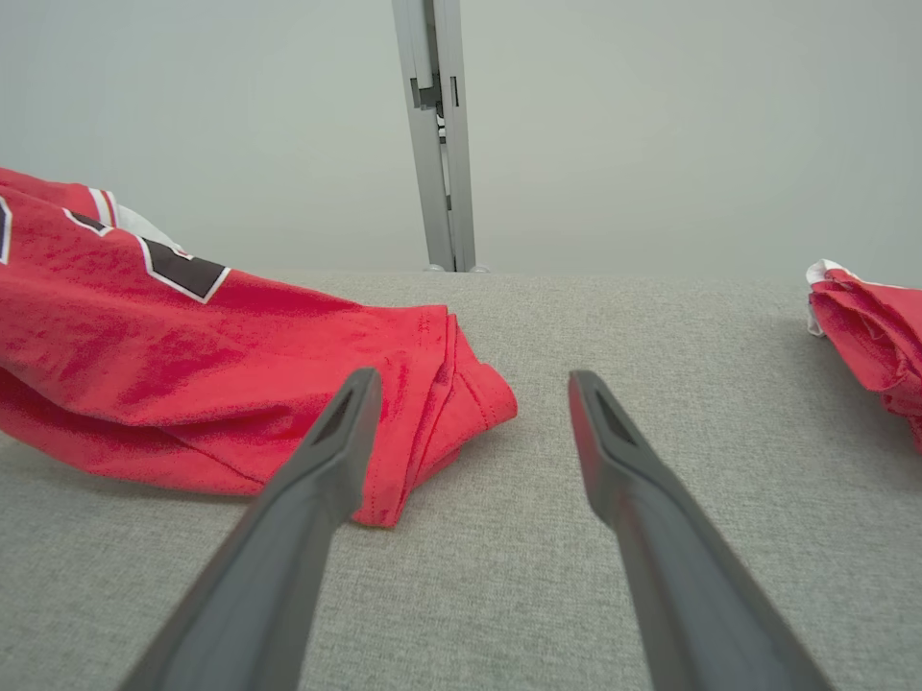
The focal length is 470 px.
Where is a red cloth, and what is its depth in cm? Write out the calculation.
Location: (157, 363)
Endpoints: (110, 476), (185, 254)
Size in pixels = √((185 − 110)² + (476 − 254)²) = 234 px
True size ≈ 11.8 cm
Distance from the camera = focal length × true size ÷ size in pixels = 470 × 11.8 ÷ 234 = 23.7 cm
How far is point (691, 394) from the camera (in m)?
0.256
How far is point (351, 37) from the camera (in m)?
0.602
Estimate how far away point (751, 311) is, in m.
0.329
